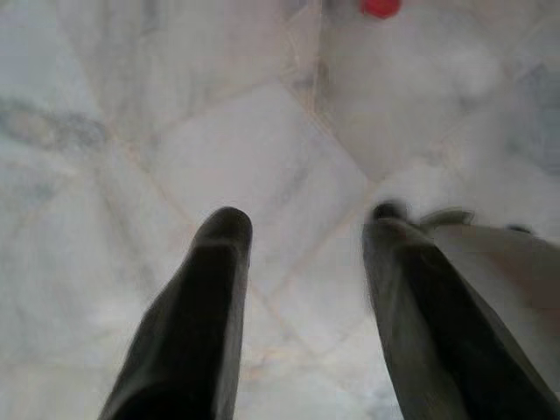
camera depth of point [296, 55]: 62 cm
camera depth of point [299, 209]: 64 cm
camera depth of point [90, 260]: 68 cm
camera depth of point [276, 66]: 63 cm
camera depth of point [177, 51]: 64 cm
